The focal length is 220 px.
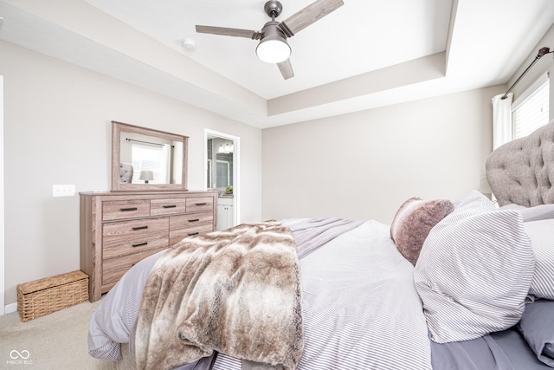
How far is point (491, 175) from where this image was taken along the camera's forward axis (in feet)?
6.25

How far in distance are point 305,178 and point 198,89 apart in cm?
235

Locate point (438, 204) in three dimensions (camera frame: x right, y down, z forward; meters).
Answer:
(0.85, 0.11, 1.18)

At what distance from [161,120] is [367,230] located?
9.70 ft

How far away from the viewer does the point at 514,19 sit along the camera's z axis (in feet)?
5.62

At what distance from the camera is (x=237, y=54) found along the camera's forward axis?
269cm

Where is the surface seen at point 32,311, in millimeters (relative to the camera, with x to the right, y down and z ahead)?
(-2026, 1047, 1858)

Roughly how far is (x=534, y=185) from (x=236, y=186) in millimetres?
3781

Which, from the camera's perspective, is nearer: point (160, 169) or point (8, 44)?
point (8, 44)

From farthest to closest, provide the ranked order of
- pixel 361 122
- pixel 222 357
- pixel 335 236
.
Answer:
pixel 361 122
pixel 335 236
pixel 222 357

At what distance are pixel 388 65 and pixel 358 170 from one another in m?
1.55

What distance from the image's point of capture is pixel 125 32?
2188 mm

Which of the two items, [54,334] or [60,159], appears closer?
[54,334]

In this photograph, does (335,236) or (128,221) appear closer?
(335,236)

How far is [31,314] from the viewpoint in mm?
1854

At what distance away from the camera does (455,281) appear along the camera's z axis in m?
0.68

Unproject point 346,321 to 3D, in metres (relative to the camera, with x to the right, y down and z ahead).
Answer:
(0.21, 0.42, 0.68)

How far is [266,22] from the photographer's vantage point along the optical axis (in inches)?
87.0

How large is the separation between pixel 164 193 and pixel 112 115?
3.56 ft

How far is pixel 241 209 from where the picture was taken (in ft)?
14.5

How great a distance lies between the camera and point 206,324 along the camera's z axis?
0.73m

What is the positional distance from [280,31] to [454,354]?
2.20 meters

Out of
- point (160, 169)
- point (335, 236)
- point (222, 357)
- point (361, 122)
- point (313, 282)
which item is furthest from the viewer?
point (361, 122)
